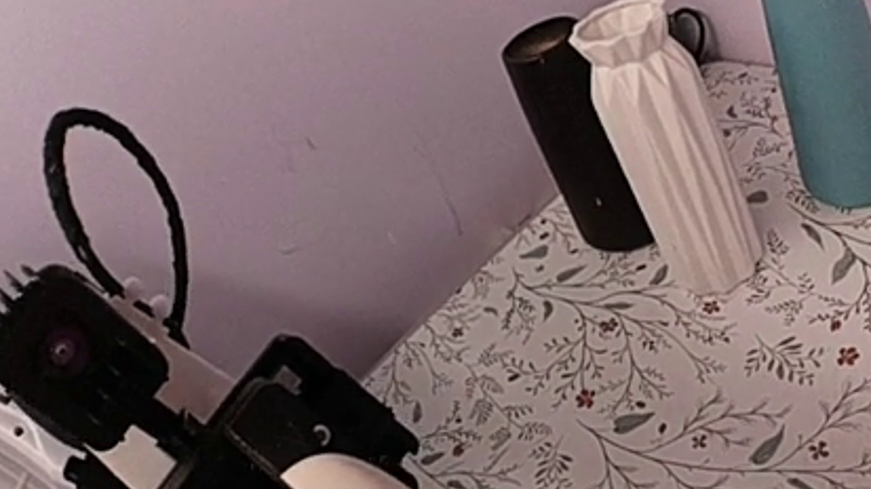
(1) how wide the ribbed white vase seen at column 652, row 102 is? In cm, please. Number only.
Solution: 7.3
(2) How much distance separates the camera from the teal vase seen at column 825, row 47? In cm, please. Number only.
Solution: 46.9
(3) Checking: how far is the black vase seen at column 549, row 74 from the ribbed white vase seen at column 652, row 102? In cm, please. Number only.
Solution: 11.7
